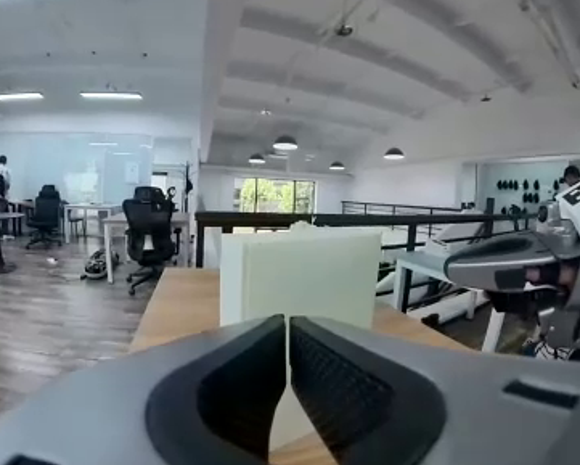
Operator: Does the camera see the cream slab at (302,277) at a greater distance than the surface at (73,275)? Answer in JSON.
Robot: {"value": false}
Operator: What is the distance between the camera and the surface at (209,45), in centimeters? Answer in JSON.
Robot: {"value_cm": 133.2}
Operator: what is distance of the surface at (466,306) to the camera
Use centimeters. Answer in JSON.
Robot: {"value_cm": 219.6}
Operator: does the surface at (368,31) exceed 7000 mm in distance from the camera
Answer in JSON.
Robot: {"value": false}
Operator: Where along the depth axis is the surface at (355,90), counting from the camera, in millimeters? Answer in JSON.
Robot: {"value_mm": 4906}
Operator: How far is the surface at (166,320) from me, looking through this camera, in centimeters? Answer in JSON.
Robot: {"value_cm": 64.3}
